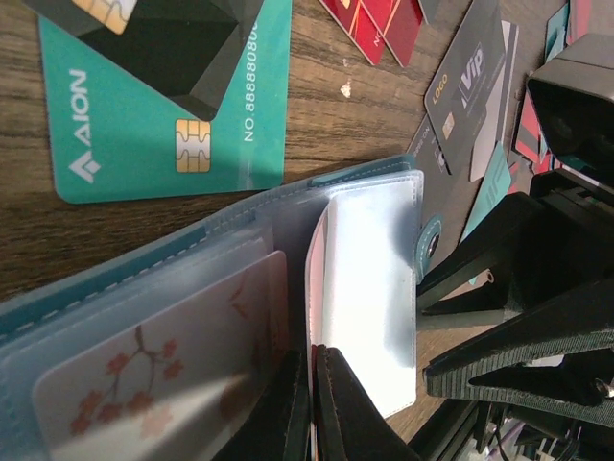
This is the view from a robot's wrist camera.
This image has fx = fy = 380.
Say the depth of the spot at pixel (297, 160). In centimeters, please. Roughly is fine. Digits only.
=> 11
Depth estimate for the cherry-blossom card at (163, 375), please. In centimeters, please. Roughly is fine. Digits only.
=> 7
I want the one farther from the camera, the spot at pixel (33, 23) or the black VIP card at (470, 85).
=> black VIP card at (470, 85)
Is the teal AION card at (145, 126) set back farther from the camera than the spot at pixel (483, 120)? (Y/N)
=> N
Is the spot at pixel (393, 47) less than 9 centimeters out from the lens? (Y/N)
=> N
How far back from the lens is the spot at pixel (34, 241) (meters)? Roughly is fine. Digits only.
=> 0.06
